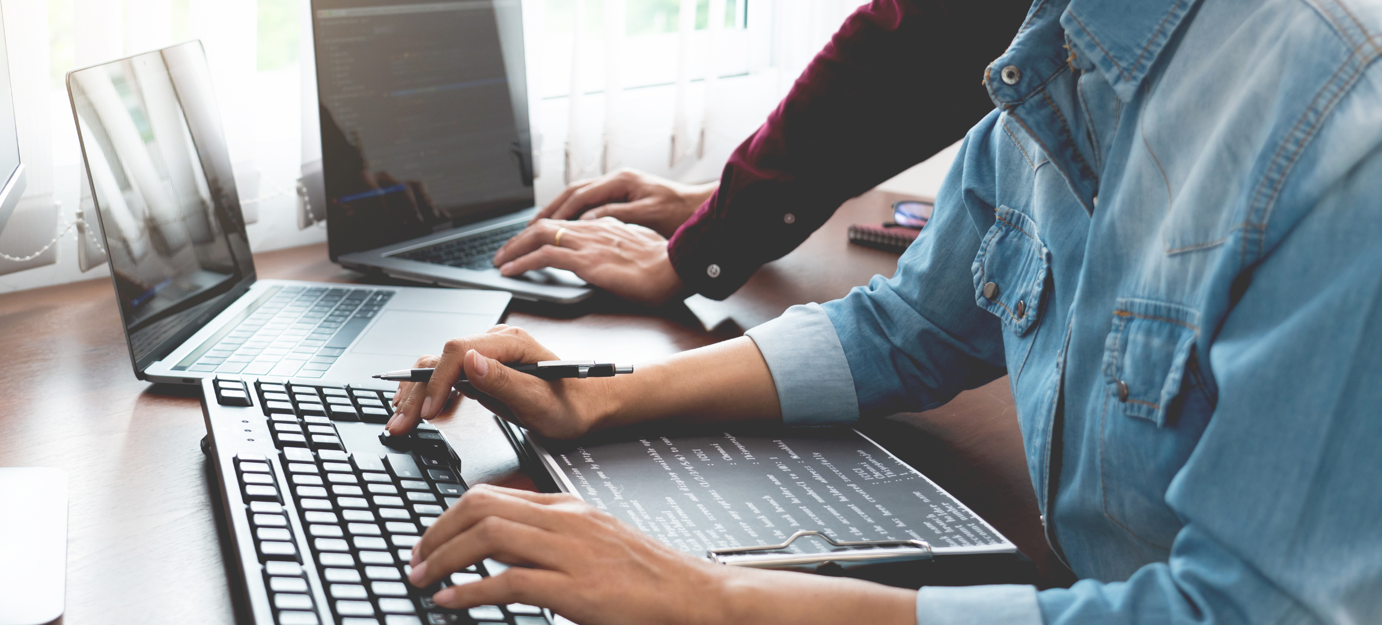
Question: Tell which of the metal clipboard clip and the black pen is physically bigger.
Answer: the black pen

Question: So which is further, the black pen or the clipboard?
Answer: the black pen

Question: Could you estimate how far the metal clipboard clip is from the camera?
Answer: approx. 65.0 cm

Question: distance camera the laptop at [213, 249]
Answer: approx. 95.1 cm

Question: From the clipboard at [770, 547], how far is the metal clipboard clip at [820, 557]?
Answer: approx. 2.4 cm

